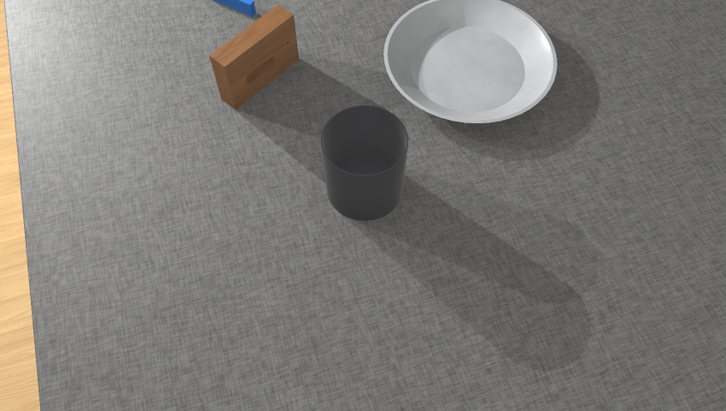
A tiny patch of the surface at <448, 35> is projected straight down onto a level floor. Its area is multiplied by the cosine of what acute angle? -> 0 deg
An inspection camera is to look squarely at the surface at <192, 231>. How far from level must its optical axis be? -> 90 deg
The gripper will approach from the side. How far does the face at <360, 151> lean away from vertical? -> 2 deg
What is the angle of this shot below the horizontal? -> 59 deg
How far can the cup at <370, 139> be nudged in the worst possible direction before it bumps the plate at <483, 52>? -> 7 centimeters
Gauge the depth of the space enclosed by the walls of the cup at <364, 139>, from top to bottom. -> 8 centimeters
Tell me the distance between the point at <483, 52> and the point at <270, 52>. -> 26 centimeters
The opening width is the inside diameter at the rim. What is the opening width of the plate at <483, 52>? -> 19 centimeters
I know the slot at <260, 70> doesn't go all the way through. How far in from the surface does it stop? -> 1 centimeter
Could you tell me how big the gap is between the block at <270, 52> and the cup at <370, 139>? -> 14 centimeters
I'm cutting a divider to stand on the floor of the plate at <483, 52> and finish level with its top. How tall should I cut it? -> 2 centimeters
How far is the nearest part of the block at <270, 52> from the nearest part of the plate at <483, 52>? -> 10 centimeters
